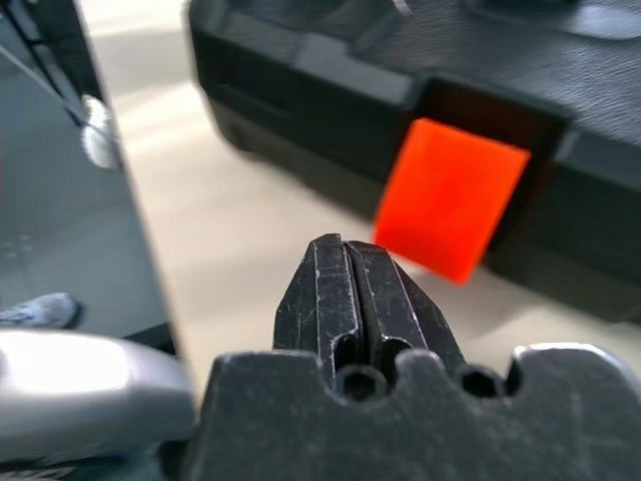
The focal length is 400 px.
Operator: Measure how much further back point <534, 288> is relative to point <389, 294>. (Unit: mm) Roughly is fine.
Robot: 53
Operator: Please compare the orange latch at pixel <451, 196> and point <27, 409> and say which is nearer to the camera.
Robot: orange latch at pixel <451, 196>
Operator: Can you tell me which is farther away, point <282, 158> or point <130, 92>?
Robot: point <130, 92>
Operator: What's the depth to point <250, 232>? (Unit: mm) Roughly is fine.
Robot: 149
